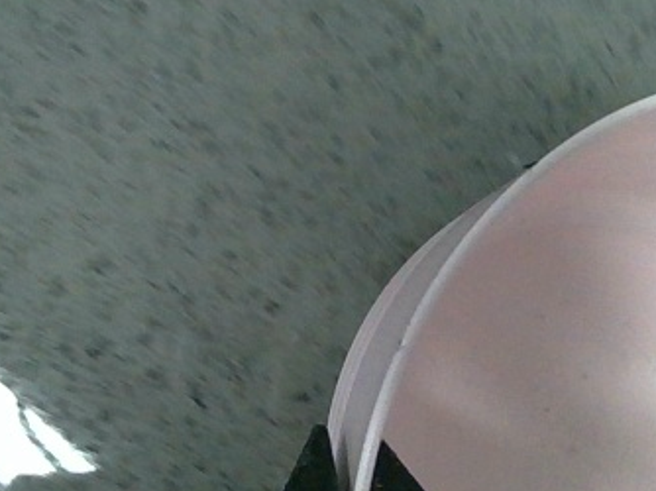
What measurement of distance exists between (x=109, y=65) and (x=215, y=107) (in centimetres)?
2.4

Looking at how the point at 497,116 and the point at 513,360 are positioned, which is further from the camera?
the point at 497,116

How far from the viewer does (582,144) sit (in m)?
0.096

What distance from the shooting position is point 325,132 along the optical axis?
17.0 centimetres

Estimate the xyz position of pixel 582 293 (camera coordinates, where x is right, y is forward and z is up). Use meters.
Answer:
(0.049, 0.156, -0.009)

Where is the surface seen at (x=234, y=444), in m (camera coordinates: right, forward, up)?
(-0.019, 0.160, -0.041)

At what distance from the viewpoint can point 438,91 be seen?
0.575 feet

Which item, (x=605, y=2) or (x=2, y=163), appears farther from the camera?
(x=605, y=2)

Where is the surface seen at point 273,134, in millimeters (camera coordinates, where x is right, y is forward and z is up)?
(-12, 168, 24)

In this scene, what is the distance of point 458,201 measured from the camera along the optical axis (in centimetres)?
17.2

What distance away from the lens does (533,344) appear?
0.157 meters

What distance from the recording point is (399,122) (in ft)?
0.568

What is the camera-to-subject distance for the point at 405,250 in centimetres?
16.9

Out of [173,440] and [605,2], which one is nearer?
[173,440]

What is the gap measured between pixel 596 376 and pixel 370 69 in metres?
0.079

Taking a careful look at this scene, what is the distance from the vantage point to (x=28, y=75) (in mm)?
161

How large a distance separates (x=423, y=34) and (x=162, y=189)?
67 millimetres

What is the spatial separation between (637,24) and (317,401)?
4.38 inches

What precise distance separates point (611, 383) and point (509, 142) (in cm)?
5.5

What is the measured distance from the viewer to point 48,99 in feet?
0.528

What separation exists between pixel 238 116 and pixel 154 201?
0.084ft
